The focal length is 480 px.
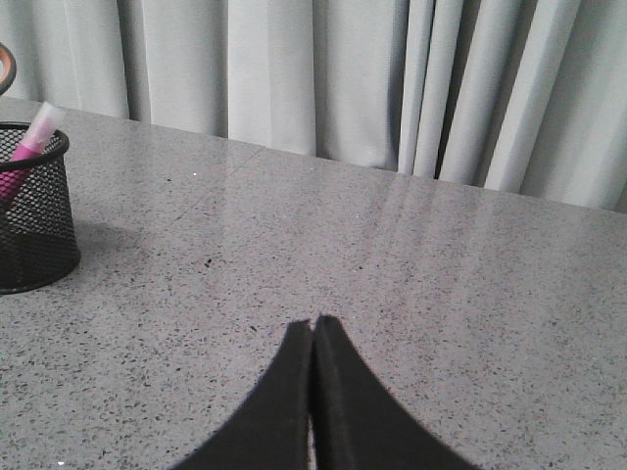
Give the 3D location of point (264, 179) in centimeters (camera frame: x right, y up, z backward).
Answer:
(-6.2, 5.3, -56.1)

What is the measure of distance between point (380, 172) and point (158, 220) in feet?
0.963

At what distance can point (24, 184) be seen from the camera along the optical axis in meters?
0.312

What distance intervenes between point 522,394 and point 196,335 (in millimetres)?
209

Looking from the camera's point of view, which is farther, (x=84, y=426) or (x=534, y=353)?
(x=534, y=353)

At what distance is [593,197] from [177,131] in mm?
546

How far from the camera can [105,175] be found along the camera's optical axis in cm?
52.1

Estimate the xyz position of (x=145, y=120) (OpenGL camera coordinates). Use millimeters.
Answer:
(-261, 158, -733)

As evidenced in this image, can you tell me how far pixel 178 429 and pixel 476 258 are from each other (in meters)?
0.304

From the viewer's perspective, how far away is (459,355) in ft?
1.066

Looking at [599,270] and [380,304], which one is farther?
[599,270]

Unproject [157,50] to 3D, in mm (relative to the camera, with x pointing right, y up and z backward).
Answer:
(-216, 235, -652)

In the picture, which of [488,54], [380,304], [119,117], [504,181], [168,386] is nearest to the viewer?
[168,386]

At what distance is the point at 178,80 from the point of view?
0.666 m

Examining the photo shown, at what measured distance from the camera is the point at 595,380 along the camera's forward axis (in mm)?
318

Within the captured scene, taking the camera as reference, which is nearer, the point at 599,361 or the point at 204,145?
the point at 599,361

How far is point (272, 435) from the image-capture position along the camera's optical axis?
0.068 meters

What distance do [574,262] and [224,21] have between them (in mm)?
513

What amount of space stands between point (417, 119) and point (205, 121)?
0.979ft

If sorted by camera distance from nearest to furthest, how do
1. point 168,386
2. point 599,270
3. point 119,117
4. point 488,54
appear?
point 168,386 → point 599,270 → point 488,54 → point 119,117

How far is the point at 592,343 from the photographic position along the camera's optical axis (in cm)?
35.3

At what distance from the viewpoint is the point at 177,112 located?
2.253 feet

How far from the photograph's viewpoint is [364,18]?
0.603 metres
